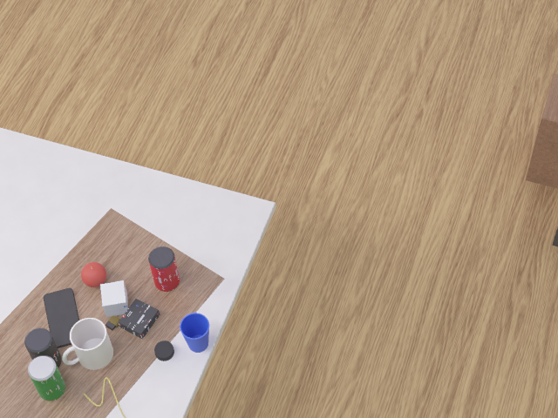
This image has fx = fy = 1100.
(1) How far off is point (169,273) from whoever took this picture?
Solution: 9.0 ft
(2) Is the distance from the camera to point (452,325) smaller than the distance from the camera to the can at (46,378)?
Solution: nope
(3) Judge whether the cap at (164,350) lies more than 21 ft away from the camera.
Solution: nope
(4) How do the cup at (195,331) and point (488,241) compare, which is closer to the camera?
Solution: the cup at (195,331)
(5) Which is the far one, point (180,109) or point (69,295)?
Solution: point (180,109)
(6) nearer the camera? point (132,81) or point (38,193)
Solution: point (38,193)
(7) What's the as-the-crow-flies distance from the can at (46,378) to the cap at (164,350)?
Solution: 1.0 ft
(8) How far off is point (488,241) from the cup at (195,331)?
Solution: 4.3 ft
